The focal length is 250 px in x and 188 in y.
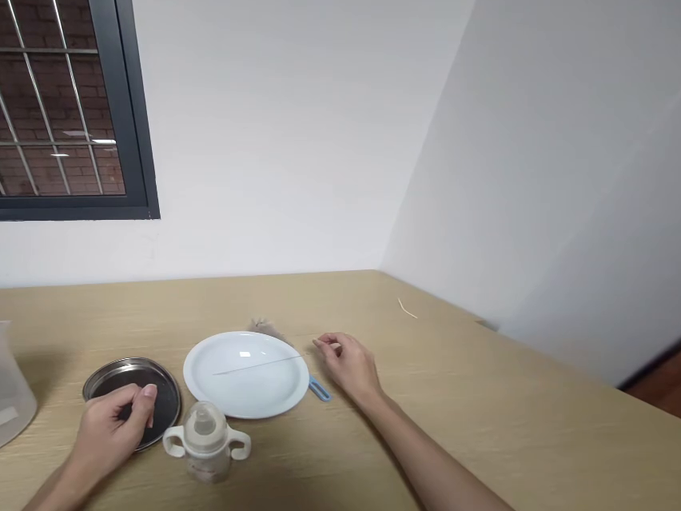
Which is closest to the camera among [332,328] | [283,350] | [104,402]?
[104,402]

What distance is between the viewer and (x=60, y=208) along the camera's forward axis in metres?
0.492

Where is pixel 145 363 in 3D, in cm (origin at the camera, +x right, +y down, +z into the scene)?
(-32.1, 25.8, 33.7)

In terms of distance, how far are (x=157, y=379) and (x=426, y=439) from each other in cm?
41.6

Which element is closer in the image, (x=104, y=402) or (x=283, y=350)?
(x=104, y=402)

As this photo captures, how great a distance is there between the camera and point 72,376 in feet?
0.899

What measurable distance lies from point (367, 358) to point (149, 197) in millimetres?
756

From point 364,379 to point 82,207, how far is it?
0.905m

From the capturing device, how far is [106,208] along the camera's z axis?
1.858ft

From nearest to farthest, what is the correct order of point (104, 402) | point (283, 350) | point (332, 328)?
1. point (104, 402)
2. point (283, 350)
3. point (332, 328)

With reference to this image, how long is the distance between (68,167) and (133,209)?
3.447ft

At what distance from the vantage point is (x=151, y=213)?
0.626 metres

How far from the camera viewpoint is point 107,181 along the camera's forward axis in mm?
1013

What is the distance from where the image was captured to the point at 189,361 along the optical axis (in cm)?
34.3

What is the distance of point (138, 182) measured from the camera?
1.927ft

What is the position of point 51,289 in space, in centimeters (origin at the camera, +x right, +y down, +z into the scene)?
(-68.3, 10.9, 38.5)

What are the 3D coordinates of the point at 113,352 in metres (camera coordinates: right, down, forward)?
(-0.426, 0.262, 0.356)

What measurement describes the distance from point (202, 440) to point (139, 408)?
3.09 inches

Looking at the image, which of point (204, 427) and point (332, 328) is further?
point (332, 328)

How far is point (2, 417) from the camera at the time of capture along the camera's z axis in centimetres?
17.6

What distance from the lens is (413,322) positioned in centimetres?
77.2

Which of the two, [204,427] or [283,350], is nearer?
[204,427]

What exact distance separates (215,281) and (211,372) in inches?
14.73
